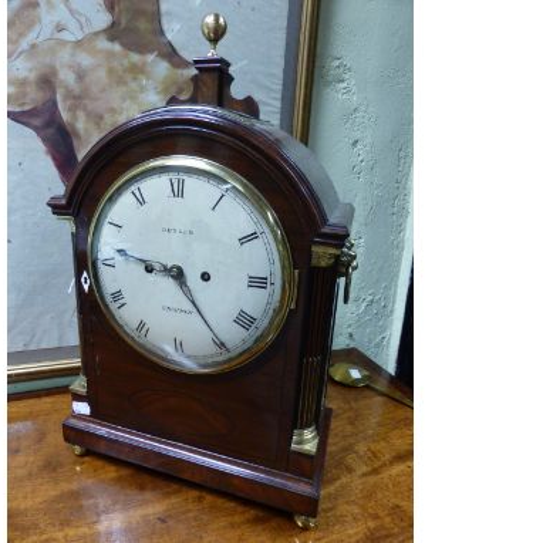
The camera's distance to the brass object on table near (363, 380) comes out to 86.1 cm.
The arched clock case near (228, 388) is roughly 23.5 cm across.
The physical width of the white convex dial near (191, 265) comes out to 19.9 cm.
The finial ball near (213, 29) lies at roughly 59.6 cm from the camera.
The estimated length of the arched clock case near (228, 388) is 39.3 cm.
